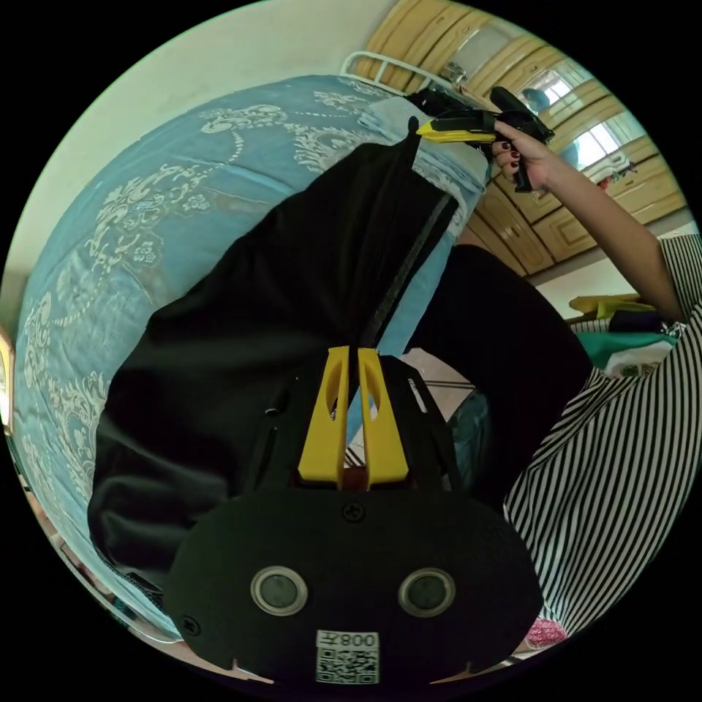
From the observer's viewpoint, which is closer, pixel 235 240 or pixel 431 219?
pixel 235 240

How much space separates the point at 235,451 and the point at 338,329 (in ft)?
0.608

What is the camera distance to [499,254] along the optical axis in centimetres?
121.8

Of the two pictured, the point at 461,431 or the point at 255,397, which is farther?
the point at 461,431

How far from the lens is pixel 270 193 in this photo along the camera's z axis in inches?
9.97

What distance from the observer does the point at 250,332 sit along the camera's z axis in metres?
0.211

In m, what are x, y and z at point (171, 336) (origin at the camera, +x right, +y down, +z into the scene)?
(-0.218, -0.026, 0.184)

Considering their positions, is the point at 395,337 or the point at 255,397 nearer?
the point at 255,397

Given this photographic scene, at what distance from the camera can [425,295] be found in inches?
13.08

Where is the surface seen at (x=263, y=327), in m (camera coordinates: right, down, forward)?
(-0.102, -0.034, 0.215)

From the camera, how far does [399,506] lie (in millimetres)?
48

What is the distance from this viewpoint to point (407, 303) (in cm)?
30.4

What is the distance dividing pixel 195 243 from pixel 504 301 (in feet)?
1.618

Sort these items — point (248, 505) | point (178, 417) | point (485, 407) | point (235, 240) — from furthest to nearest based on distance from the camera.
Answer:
1. point (485, 407)
2. point (235, 240)
3. point (178, 417)
4. point (248, 505)

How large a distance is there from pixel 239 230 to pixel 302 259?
11.4cm

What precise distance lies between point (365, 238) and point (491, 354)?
0.276 meters

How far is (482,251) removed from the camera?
1.063 ft

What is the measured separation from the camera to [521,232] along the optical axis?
95.3 centimetres

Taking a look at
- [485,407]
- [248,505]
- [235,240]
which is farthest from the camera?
[485,407]

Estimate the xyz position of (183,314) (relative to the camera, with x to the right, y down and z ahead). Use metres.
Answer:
(-0.207, -0.053, 0.192)

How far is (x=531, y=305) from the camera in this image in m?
0.255

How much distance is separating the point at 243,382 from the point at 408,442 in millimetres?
196

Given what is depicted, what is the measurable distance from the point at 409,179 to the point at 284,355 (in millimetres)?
447
